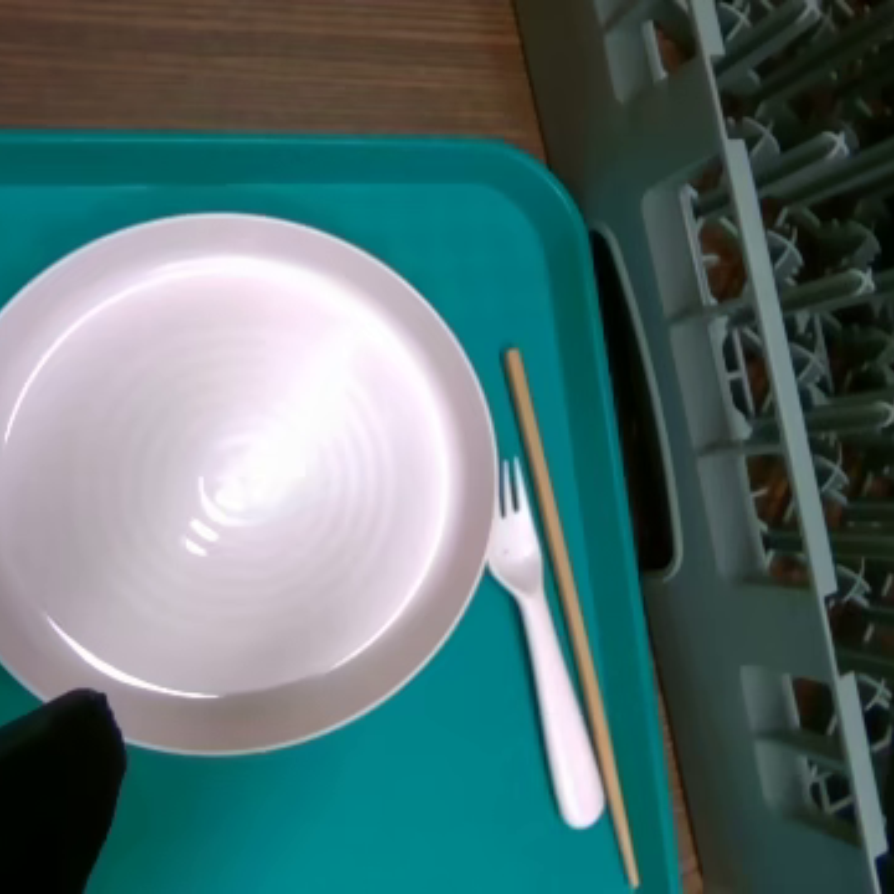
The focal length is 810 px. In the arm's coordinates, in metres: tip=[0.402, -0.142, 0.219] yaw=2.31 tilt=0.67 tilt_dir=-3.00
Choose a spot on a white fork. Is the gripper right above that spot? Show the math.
White fork: pixel (512, 547)
Where the gripper would land: (259, 582)
Gap right in the picture ≈ 0.099 m
Gap up in the picture ≈ 0.012 m
Picture right, in the arm's axes = (cos(yaw), sin(yaw)) = (cos(2.31), sin(2.31)) = (-0.674, 0.739)
Picture up, in the arm's axes = (-sin(yaw), cos(yaw)) = (-0.739, -0.674)
Move = gap right × picture right + gap up × picture up = 0.099 × (-0.674, 0.739) + 0.012 × (-0.739, -0.674) = (-0.076, 0.065) m
Target = tip + move = (0.402, -0.142) + (-0.076, 0.065) = (0.326, -0.077) m
Distance to move = √((-0.076)² + 0.065²) = 0.100 m
Lined up (within 0.02 m)? 0.100 ≥ 0.02, so no
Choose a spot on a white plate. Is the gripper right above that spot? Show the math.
White plate: pixel (219, 460)
Where the gripper would land: (259, 582)
Gap right in the picture ≈ -0.016 m
Gap up in the picture ≈ 0.043 m
Picture right, in the arm's axes = (cos(yaw), sin(yaw)) = (cos(2.31), sin(2.31)) = (-0.674, 0.739)
Picture up, in the arm's axes = (-sin(yaw), cos(yaw)) = (-0.739, -0.674)
Move = gap right × picture right + gap up × picture up = -0.016 × (-0.674, 0.739) + 0.043 × (-0.739, -0.674) = (-0.021, -0.041) m
Target = tip + move = (0.402, -0.142) + (-0.021, -0.041) = (0.381, -0.183) m
Distance to move = √((-0.021)² + (-0.041)²) = 0.046 m
Lined up (within 0.02 m)? 0.046 ≥ 0.02, so no
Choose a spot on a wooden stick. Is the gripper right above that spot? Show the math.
Wooden stick: pixel (512, 356)
Where the gripper would land: (259, 582)
Gap right in the picture ≈ 0.098 m
Gap up in the picture ≈ 0.092 m
Picture right, in the arm's axes = (cos(yaw), sin(yaw)) = (cos(2.31), sin(2.31)) = (-0.674, 0.739)
Picture up, in the arm's axes = (-sin(yaw), cos(yaw)) = (-0.739, -0.674)
Move = gap right × picture right + gap up × picture up = 0.098 × (-0.674, 0.739) + 0.092 × (-0.739, -0.674) = (-0.134, 0.010) m
Target = tip + move = (0.402, -0.142) + (-0.134, 0.010) = (0.268, -0.132) m
Distance to move = √((-0.134)² + 0.010²) = 0.134 m
Lined up (within 0.02 m)? 0.134 ≥ 0.02, so no
